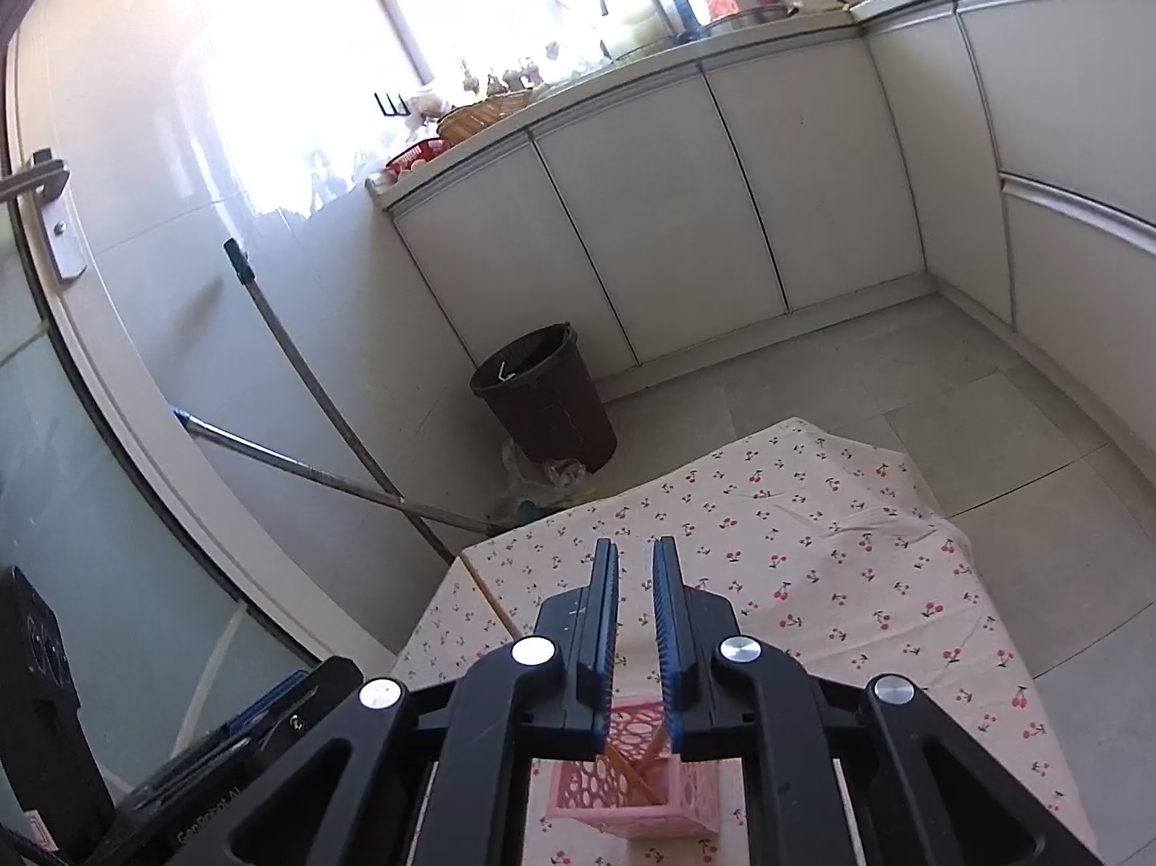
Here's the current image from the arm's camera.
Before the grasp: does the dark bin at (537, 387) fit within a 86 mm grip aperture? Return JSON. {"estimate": false}
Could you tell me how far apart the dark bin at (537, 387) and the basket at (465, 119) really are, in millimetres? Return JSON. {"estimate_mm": 711}
